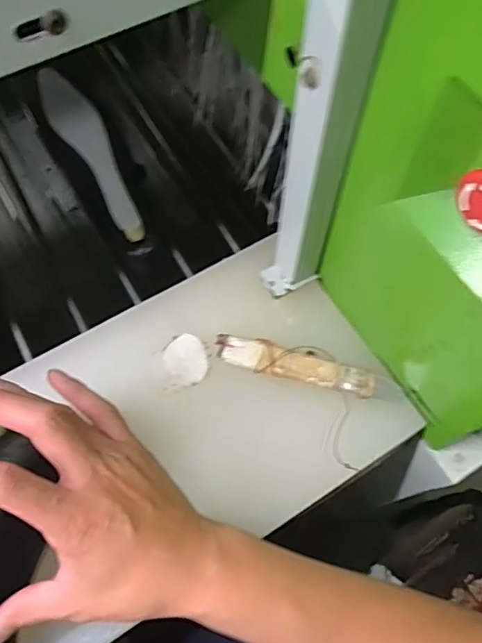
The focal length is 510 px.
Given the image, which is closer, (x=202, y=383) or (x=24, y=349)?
(x=202, y=383)

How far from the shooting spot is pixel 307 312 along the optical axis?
488 mm

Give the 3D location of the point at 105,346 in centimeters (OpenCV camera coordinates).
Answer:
(-12.3, 2.2, 46.0)

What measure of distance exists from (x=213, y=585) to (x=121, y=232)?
0.376 m

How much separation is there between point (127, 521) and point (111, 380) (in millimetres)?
166

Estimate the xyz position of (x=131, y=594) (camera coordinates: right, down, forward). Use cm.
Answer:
(-6.3, 15.7, 29.2)

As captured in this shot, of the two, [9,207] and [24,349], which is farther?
[9,207]

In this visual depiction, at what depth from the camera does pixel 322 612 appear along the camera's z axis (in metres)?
0.300

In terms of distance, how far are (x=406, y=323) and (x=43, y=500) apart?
0.329 meters

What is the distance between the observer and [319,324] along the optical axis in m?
0.482

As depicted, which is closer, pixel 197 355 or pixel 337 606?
pixel 337 606

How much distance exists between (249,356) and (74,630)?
0.821ft

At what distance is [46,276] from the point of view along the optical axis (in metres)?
0.636

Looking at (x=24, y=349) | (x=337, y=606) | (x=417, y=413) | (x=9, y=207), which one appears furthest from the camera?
(x=9, y=207)

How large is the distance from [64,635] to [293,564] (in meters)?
0.188

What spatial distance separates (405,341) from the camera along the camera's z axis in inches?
18.07

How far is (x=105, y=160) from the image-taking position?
1.844 ft

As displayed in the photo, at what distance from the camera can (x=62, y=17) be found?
0.883 feet

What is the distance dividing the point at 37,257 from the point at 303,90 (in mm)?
433

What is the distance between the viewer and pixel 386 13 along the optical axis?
25.7 cm

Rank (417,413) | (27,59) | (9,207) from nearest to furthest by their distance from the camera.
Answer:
1. (27,59)
2. (417,413)
3. (9,207)

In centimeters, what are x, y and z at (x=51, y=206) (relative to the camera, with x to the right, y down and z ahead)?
(-32.2, -19.6, 86.1)

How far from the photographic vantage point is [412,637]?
297 millimetres
